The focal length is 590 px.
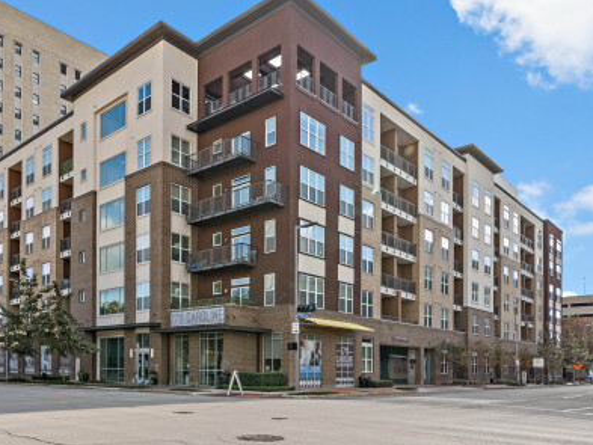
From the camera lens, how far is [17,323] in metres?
42.4

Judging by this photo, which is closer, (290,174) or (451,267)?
(290,174)

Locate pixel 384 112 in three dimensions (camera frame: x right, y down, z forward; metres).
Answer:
(6.90, -8.80, 49.16)

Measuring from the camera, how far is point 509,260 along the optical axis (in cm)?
7133

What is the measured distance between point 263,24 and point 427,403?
2633cm

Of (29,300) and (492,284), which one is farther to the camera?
(492,284)

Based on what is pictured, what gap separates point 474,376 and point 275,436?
5229 centimetres

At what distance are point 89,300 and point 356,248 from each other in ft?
67.4

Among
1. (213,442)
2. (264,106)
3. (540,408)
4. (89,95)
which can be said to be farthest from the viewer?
(89,95)

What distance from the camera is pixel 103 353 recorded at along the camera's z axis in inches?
1702

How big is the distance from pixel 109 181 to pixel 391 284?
76.7 feet

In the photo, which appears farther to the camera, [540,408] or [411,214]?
[411,214]

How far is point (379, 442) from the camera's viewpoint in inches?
452

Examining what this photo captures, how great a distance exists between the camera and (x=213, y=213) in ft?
128

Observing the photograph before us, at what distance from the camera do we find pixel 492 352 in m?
59.8

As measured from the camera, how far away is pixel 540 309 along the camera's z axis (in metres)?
82.6

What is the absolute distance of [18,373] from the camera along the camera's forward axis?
2099 inches

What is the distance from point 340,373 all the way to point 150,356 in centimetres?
1287

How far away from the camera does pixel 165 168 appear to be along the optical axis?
3977cm

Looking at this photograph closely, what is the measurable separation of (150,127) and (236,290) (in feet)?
41.9

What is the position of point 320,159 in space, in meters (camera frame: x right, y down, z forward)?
(1.53, -4.20, 40.13)

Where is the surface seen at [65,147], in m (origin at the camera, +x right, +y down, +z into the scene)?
(-20.59, -6.77, 51.64)

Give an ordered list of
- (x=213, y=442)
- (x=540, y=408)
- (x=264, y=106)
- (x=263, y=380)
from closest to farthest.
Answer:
(x=213, y=442), (x=540, y=408), (x=263, y=380), (x=264, y=106)
